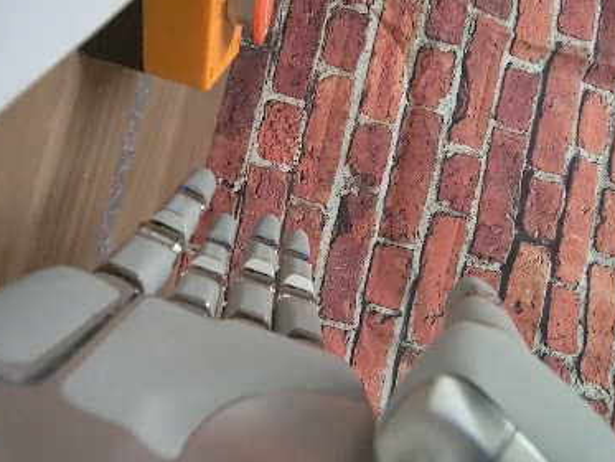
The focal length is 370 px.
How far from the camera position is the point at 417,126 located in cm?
55.3

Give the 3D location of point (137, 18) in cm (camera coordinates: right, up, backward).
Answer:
(-7.7, 8.9, -16.4)

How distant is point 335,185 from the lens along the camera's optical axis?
54.5cm

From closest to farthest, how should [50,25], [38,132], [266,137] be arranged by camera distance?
[50,25] < [38,132] < [266,137]

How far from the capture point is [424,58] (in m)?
0.55

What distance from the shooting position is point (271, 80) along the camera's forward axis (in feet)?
1.75

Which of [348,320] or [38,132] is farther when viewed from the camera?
[348,320]

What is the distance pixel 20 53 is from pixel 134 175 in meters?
0.23

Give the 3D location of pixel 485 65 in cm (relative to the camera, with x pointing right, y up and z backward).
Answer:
(26.9, 23.2, -56.1)

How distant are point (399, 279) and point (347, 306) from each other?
3.45 inches

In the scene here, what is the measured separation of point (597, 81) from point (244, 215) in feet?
1.90

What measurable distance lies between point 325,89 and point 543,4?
36.4 cm

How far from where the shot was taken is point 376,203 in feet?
1.80

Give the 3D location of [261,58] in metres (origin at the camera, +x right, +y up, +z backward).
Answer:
(-0.068, 0.232, -0.531)

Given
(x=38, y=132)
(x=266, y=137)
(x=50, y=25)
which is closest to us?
(x=50, y=25)

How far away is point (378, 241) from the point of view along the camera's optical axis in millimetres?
552

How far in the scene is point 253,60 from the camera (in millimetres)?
530

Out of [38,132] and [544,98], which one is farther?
[544,98]

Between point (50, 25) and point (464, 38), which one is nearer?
point (50, 25)

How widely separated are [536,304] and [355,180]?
1.064 ft

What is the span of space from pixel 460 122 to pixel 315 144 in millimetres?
222

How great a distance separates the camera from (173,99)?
0.32 meters

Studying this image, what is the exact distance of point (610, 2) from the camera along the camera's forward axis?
0.58m
